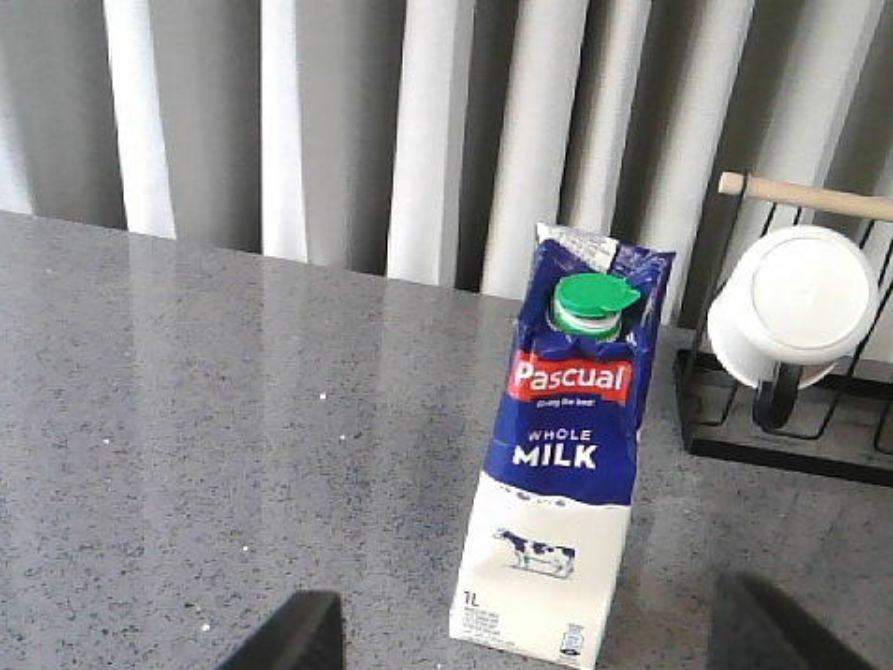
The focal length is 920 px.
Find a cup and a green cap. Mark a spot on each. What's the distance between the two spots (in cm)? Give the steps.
Cup: at (798, 300), depth ~ 55.5 cm
Green cap: at (590, 300), depth ~ 37.1 cm
Gap across the image ~ 13.5 cm
Depth gap = 55.5 - 37.1 = 18.4 cm
Straight-line distance = sqrt(gap across the image**2 + depth gap**2) = sqrt(13.5**2 + 18.4**2) = 22.8 cm
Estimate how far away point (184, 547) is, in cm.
48.9
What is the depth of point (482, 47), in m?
0.713
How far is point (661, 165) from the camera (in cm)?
74.4
